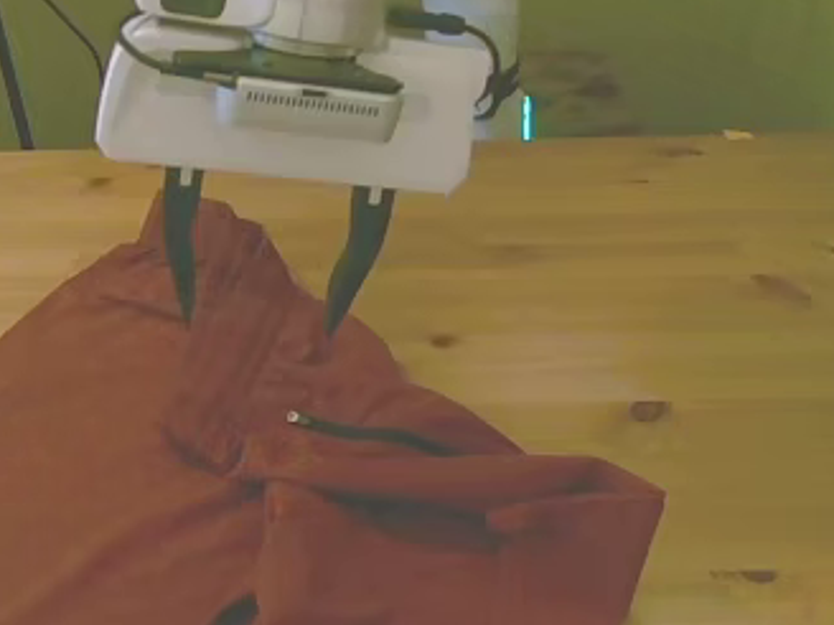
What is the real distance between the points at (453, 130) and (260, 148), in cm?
10.5
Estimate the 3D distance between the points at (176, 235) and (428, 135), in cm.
14.7
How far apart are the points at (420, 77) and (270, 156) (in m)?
0.089
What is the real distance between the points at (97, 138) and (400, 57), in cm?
16.2
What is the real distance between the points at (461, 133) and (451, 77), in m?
0.032
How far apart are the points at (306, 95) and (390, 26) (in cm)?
5.7
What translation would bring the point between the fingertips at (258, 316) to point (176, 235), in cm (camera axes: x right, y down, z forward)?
-4.2, -4.8, -4.0
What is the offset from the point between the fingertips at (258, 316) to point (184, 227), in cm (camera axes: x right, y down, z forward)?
-3.8, -5.3, -4.1
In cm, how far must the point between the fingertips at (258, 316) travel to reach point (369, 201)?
9.7
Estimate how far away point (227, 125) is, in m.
0.513
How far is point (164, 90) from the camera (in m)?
0.503
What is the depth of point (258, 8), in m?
0.471
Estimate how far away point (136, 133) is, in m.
0.507
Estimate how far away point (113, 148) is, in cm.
50.8
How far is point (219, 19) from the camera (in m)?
0.475
